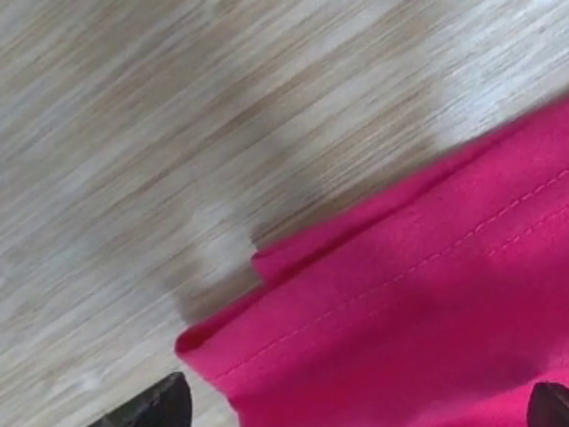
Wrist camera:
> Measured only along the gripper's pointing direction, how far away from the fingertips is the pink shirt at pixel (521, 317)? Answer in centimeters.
1.7
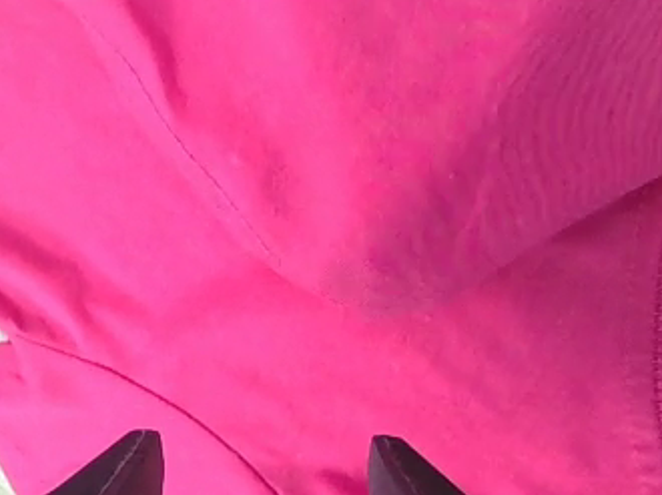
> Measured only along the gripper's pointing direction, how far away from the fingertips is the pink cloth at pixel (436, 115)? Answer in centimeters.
5.7
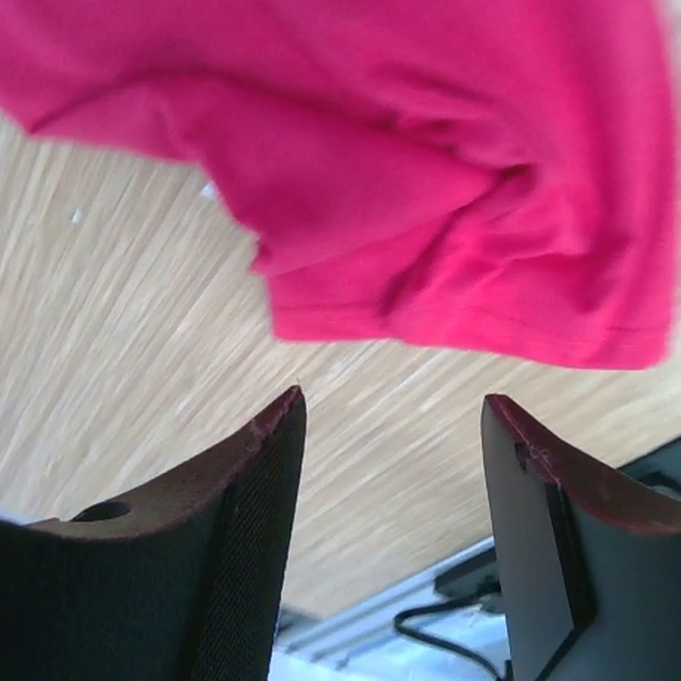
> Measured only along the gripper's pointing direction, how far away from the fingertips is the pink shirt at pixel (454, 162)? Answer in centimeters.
8.1
